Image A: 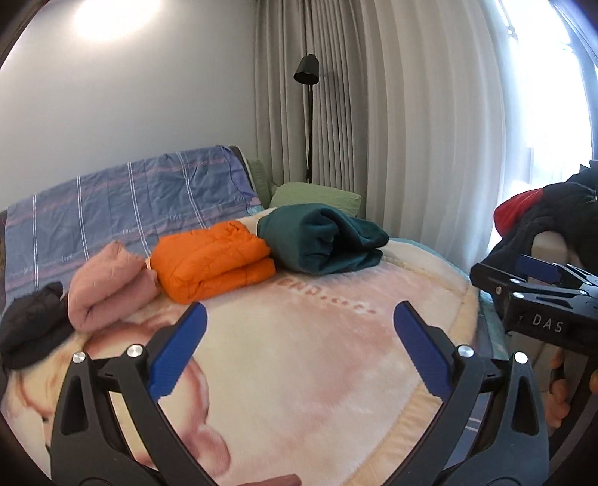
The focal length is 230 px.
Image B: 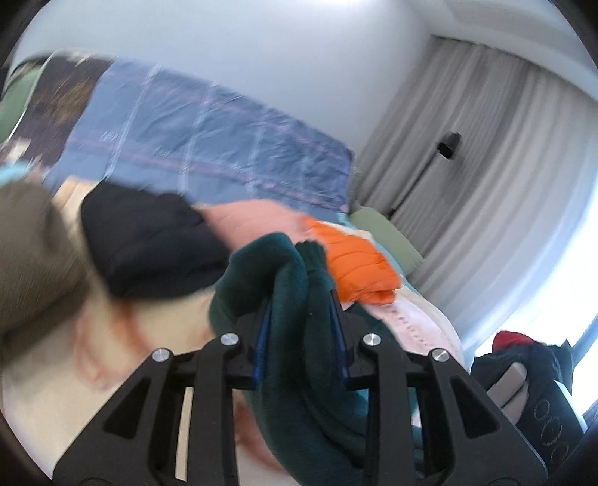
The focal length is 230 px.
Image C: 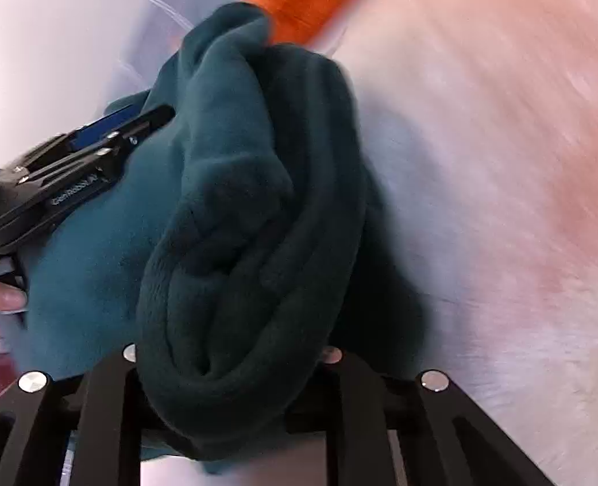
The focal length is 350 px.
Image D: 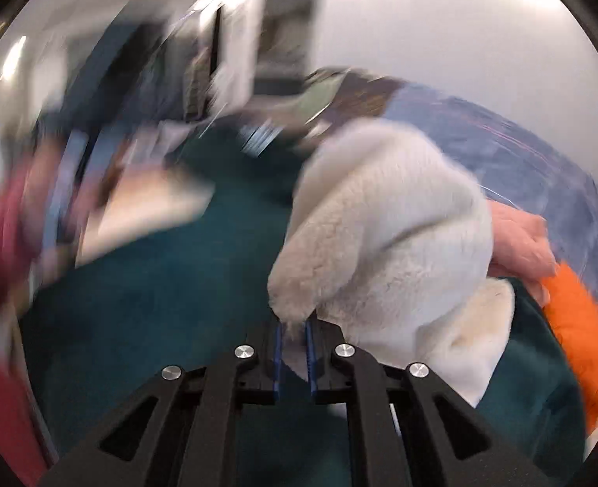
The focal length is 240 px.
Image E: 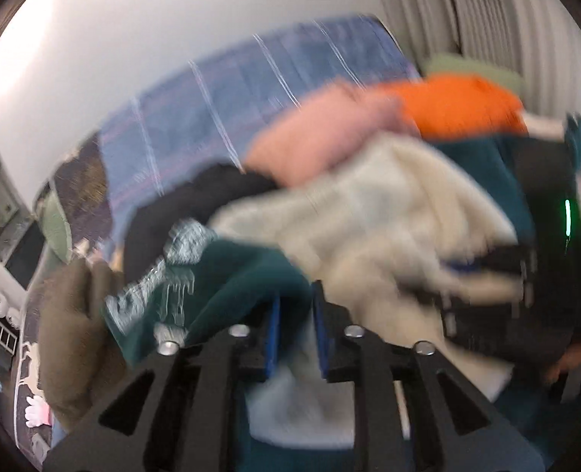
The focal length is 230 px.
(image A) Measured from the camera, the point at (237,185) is 121.8cm away.
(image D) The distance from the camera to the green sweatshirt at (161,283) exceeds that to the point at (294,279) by 7.6cm.
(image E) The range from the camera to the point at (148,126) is 74.9cm.
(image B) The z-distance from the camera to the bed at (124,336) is 20.6cm.
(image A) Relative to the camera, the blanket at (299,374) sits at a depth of 25.1cm.
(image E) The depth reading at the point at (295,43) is 76.0cm.
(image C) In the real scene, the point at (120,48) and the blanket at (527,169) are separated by 157.1cm, point to point.
